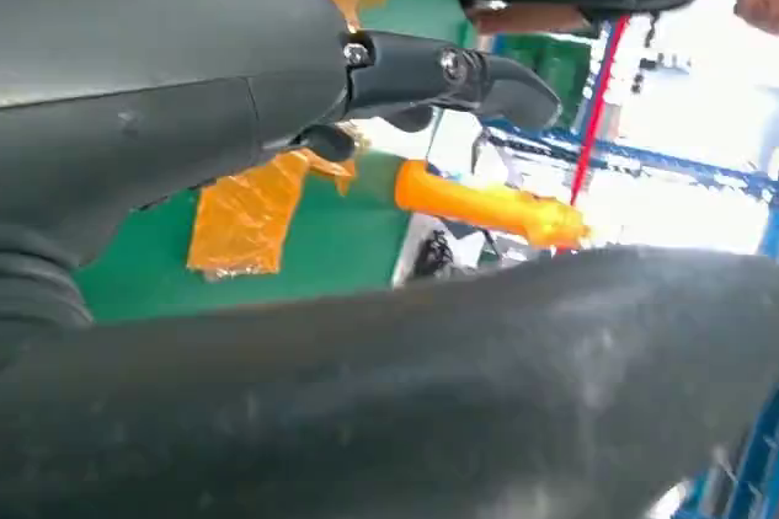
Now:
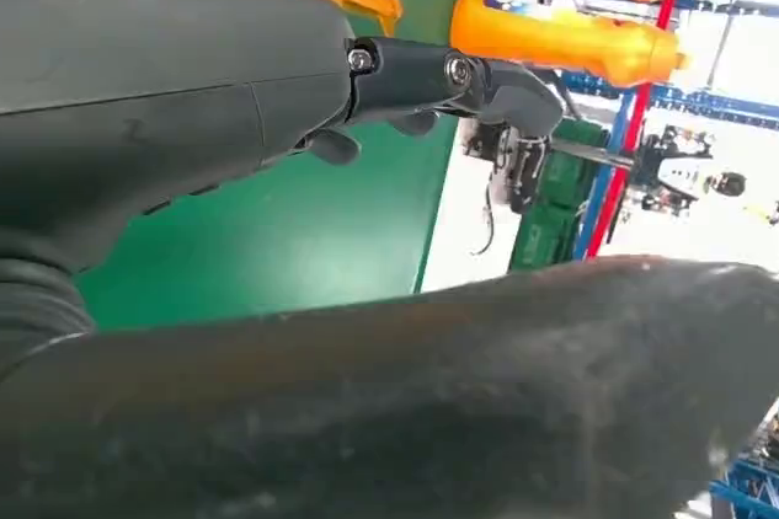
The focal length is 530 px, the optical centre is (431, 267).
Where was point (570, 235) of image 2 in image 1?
hidden
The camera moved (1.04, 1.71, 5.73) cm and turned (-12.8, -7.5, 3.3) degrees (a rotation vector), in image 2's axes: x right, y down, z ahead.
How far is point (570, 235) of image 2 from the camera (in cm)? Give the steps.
Match in image 1: hidden, so can't triangulate
Estimated depth ~ 232.6 cm
